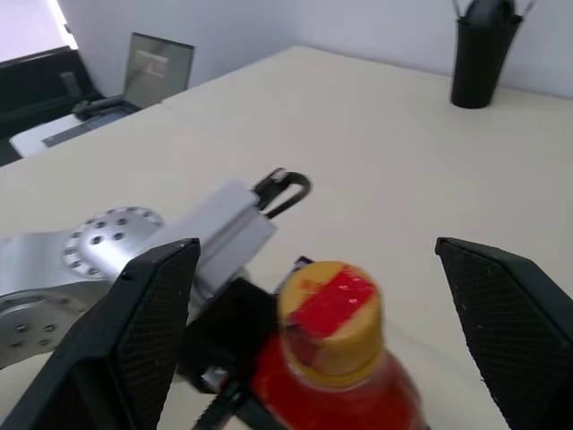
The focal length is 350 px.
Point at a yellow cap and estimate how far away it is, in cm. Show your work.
Pixel: (341, 357)
Edges: (328, 261), (333, 387)
Size in pixels = sqrt((333 - 328)^2 + (387 - 261)^2) = 126 px
Physical size ≈ 3.5 cm
Distance = focal length * physical size / size in pixels = 350 * 3.5 / 126 = 9.7 cm
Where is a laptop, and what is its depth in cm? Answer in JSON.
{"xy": [158, 62], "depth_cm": 96.7}
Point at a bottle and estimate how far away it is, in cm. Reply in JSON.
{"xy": [329, 375], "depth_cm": 9.3}
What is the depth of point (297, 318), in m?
0.092
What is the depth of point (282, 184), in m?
0.158
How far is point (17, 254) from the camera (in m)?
0.190
